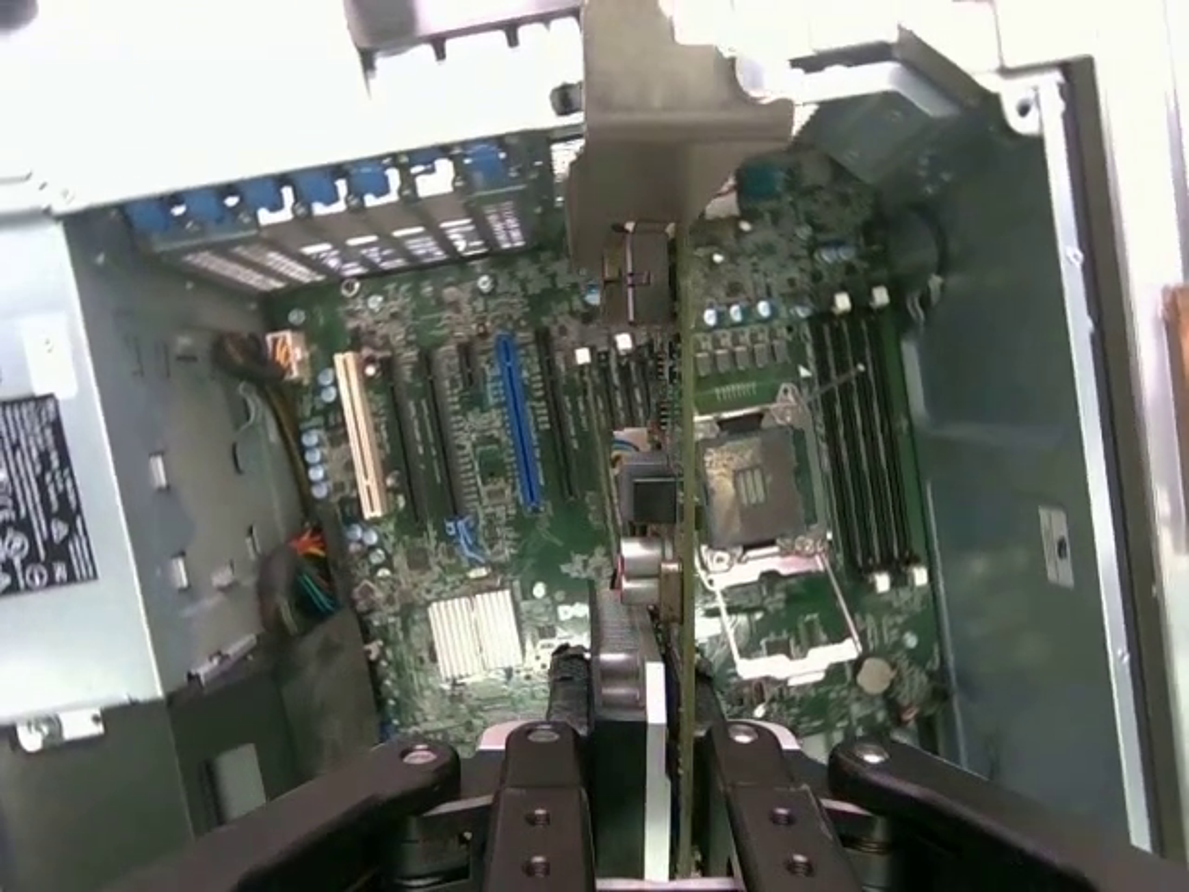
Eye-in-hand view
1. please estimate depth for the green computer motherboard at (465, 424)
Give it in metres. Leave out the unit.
0.386
